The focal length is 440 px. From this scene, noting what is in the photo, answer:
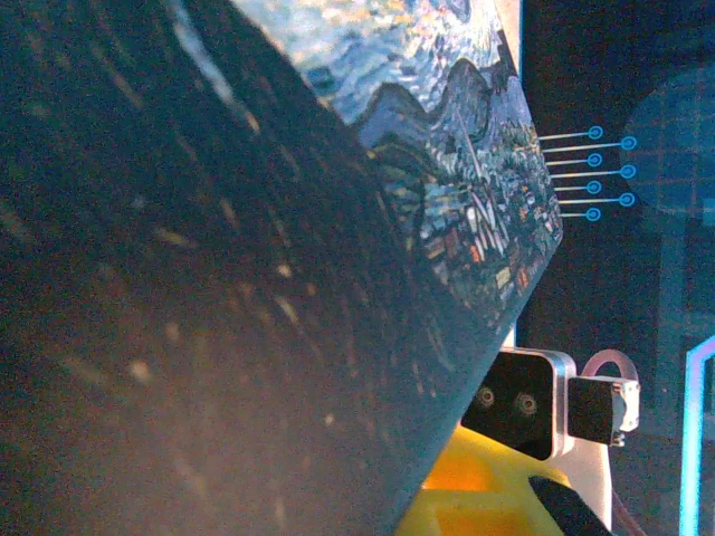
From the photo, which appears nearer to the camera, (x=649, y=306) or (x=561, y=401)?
(x=561, y=401)

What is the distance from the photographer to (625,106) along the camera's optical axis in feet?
1.857

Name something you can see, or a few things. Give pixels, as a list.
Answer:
- tin box [336,223]

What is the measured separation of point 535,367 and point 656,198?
507 millimetres

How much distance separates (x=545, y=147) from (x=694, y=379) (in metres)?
0.355

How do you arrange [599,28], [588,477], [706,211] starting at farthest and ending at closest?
[599,28] → [706,211] → [588,477]

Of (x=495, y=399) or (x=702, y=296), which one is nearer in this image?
(x=495, y=399)

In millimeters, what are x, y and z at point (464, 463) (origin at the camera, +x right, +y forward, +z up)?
(16, 66, -30)

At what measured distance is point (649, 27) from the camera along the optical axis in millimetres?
550

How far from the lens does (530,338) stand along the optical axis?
638 mm

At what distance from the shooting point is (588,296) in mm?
596

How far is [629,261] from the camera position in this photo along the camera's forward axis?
1.868 ft

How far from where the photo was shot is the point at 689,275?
1.760ft

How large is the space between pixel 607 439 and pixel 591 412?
1.0 centimetres

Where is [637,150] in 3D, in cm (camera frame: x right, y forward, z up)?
(36.4, 56.0, 15.3)

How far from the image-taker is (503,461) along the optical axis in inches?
2.61

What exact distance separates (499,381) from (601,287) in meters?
0.488

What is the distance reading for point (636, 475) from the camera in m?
0.574
